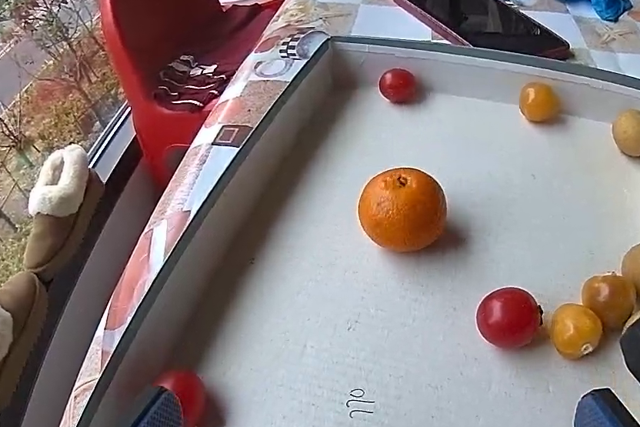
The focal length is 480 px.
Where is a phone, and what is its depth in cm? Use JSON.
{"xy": [458, 10], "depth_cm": 35.2}
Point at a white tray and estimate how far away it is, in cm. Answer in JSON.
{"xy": [326, 340], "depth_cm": 18.9}
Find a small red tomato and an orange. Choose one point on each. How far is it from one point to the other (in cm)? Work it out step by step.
Small red tomato: pixel (510, 316), depth ≈ 16.6 cm
Orange: pixel (403, 208), depth ≈ 19.0 cm
Offset across the image ≈ 5.6 cm
Depth offset = 19.0 - 16.6 = 2.4 cm
Total distance = sqrt(offset across the image^2 + depth offset^2) = sqrt(5.6^2 + 2.4^2) = 6.1 cm
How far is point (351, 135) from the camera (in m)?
0.267
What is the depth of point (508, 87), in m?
0.270
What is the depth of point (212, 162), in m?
0.263
